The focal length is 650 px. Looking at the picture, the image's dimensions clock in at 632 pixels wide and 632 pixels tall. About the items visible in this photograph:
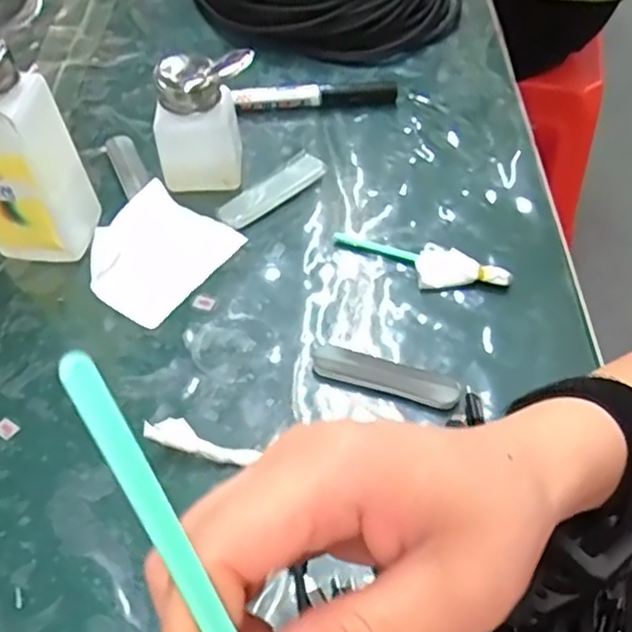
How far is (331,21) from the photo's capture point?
60.1cm

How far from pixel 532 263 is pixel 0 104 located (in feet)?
1.05

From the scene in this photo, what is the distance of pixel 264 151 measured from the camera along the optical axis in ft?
1.68

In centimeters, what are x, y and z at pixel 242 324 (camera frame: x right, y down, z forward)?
(-4.4, 0.7, 40.2)

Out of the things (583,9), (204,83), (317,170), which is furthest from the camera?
(583,9)

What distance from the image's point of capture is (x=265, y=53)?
1.977 feet

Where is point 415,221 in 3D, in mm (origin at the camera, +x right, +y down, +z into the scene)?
(71, -65, 460)

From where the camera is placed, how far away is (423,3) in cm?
63.2

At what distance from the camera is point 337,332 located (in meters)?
0.39

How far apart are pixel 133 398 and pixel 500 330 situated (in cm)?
22.0

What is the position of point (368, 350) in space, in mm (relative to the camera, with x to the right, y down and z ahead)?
(31, 21, 379)

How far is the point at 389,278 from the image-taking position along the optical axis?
1.381 ft

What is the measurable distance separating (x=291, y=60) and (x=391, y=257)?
255mm

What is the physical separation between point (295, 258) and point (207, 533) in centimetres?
31.7

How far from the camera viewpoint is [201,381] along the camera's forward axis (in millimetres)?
374

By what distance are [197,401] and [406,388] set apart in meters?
0.12

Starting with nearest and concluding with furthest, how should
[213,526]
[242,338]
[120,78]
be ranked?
[213,526]
[242,338]
[120,78]

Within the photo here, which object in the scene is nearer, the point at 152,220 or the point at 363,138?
the point at 152,220

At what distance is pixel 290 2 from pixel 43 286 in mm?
333

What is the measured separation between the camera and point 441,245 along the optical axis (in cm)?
43.8

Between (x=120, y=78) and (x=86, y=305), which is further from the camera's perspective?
(x=120, y=78)

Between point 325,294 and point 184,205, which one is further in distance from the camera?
point 184,205

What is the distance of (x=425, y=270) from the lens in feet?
1.38
